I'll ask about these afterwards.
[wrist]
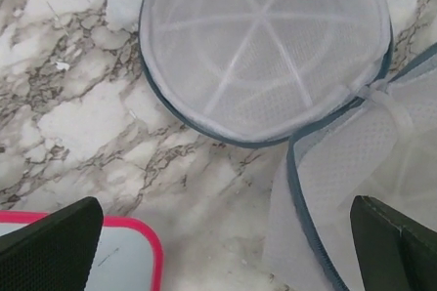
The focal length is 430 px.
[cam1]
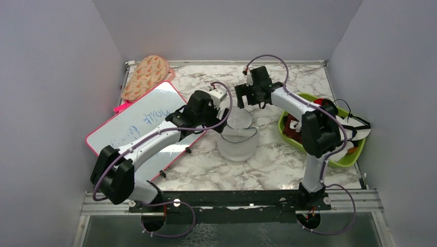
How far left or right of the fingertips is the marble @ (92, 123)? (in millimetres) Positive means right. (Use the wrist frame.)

-94

